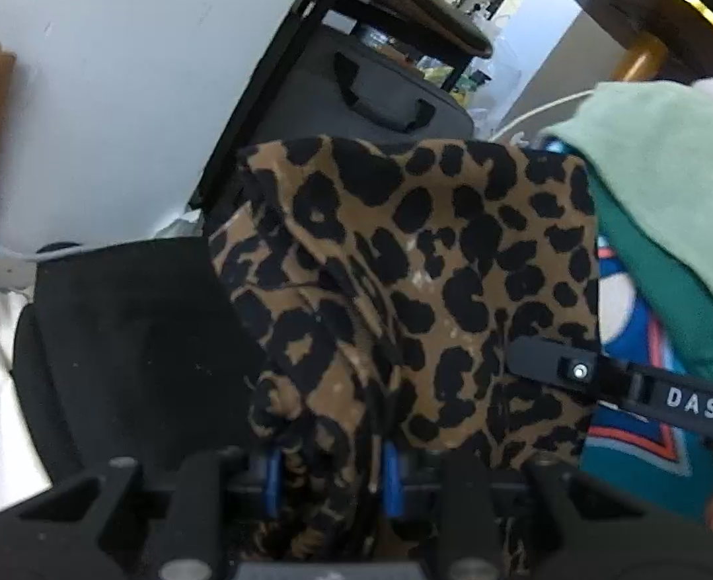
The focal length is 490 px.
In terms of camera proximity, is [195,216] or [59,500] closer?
[59,500]

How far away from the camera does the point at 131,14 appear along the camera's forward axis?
28.1cm

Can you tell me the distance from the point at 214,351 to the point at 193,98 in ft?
0.669

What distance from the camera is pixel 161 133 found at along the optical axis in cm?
36.8

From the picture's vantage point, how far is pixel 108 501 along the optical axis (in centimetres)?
7.2

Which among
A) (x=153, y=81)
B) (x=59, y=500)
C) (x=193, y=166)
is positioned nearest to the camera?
(x=59, y=500)

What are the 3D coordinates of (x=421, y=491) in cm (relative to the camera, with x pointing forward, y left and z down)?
(9.5, -1.4, 4.1)

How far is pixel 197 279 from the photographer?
41.0 centimetres

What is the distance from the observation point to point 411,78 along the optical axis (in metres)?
0.672

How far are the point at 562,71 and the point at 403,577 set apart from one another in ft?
7.187

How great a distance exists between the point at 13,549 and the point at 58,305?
31.8 centimetres

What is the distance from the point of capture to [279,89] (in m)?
0.589

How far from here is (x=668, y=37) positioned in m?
0.747

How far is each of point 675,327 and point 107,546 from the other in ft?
0.907

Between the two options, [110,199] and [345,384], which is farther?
[110,199]

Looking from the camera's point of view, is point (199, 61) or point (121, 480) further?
point (199, 61)

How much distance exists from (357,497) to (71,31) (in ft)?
1.099

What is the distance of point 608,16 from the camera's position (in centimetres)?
92.8

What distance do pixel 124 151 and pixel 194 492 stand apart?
35.4 centimetres

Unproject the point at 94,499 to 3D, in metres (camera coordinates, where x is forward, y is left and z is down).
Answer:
(0.076, 0.048, 0.039)

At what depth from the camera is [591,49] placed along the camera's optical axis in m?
1.722

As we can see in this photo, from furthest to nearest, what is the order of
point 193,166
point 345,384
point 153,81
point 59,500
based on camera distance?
point 193,166, point 153,81, point 345,384, point 59,500

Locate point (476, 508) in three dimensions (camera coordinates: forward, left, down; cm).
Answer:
(7.6, -2.1, 3.7)
